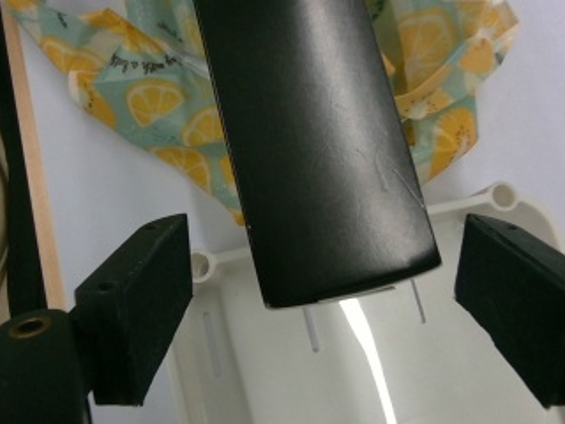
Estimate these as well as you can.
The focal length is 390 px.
Between the black box at (316, 133) and the lemon-print cloth bag at (158, 98), the more distant from the lens is the lemon-print cloth bag.
Relative to the camera, point (542, 29) sits at a depth of 26.0 centimeters.
The estimated depth of the white plastic tray at (502, 200) from the camera is 19.7 centimeters.
Point (361, 136) lies at roughly 9.5 centimeters from the camera.
Point (212, 347) appears at a camera distance of 21.0 centimeters.
The z-distance from the camera to point (202, 198) is 23.0 centimeters.
Depth comparison of point (449, 53) and point (290, 103): the farther is point (449, 53).
